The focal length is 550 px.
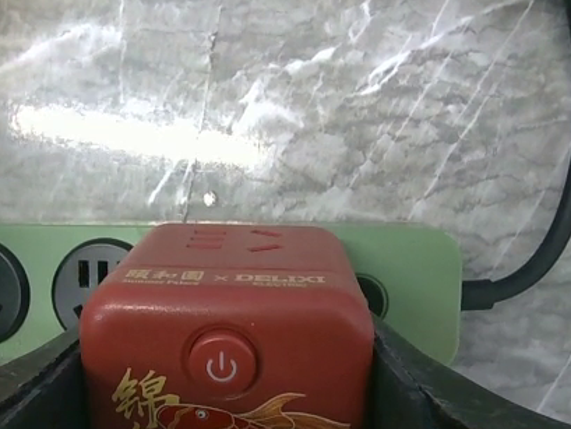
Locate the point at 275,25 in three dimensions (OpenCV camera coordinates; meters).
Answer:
(-0.004, -0.068, 0.202)

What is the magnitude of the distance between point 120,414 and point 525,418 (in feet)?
0.23

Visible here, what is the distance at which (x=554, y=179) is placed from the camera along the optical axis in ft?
0.65

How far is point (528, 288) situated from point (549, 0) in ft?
0.33

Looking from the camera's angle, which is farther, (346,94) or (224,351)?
(346,94)

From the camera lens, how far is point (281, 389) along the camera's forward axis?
10.2 cm

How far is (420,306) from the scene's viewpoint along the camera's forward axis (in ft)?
0.56

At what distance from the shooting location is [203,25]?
0.20 metres

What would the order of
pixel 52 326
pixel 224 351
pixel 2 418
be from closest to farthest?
pixel 2 418, pixel 224 351, pixel 52 326

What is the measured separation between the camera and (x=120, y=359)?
0.330 ft

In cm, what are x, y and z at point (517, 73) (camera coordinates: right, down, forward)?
(8.0, -4.9, 19.8)

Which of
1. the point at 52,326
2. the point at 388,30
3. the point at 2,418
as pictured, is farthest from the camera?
the point at 388,30

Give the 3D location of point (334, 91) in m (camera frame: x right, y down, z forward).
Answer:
(0.017, -0.044, 0.201)

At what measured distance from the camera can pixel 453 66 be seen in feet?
0.65

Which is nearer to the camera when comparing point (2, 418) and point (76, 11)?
point (2, 418)

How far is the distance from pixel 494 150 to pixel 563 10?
2.07 inches

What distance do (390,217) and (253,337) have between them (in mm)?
110

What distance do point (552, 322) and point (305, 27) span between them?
13.6cm

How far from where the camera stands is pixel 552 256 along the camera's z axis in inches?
7.40

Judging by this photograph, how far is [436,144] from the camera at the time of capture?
0.20m

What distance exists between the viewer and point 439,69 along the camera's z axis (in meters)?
0.20

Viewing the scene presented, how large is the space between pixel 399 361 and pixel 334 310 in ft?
0.05
